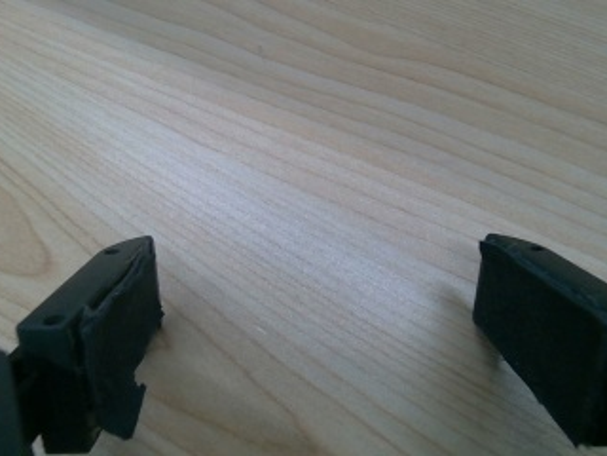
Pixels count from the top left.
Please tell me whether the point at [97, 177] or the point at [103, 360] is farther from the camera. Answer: The point at [97, 177] is deeper.
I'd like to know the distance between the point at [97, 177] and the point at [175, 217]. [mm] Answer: Around 29mm, point to point.
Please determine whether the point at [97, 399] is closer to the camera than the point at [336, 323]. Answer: yes
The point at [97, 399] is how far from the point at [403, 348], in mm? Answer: Just about 70mm.
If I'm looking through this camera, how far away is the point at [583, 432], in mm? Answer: I'd estimate 66mm.
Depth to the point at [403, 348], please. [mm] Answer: 103mm.
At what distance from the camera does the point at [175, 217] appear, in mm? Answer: Depth: 117mm.
